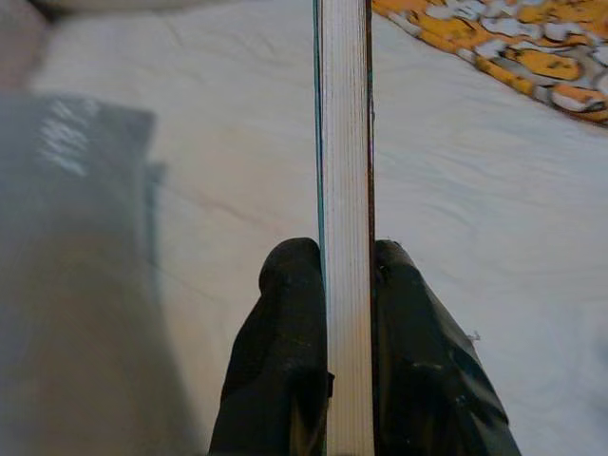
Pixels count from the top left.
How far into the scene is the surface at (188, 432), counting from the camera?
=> 24.0 cm, roughly.
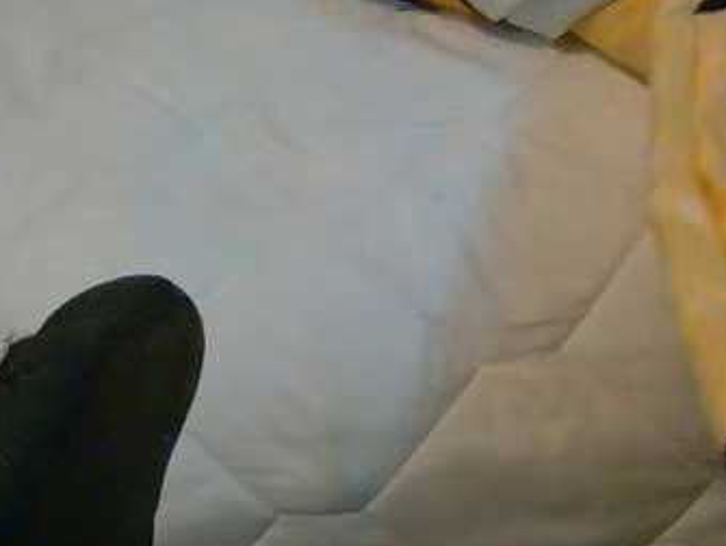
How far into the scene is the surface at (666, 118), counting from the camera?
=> 28.8 cm, roughly.
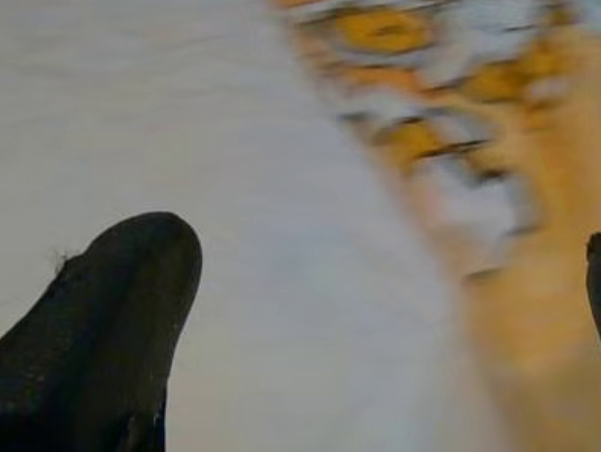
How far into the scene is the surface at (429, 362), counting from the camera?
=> 33.9 cm, roughly.
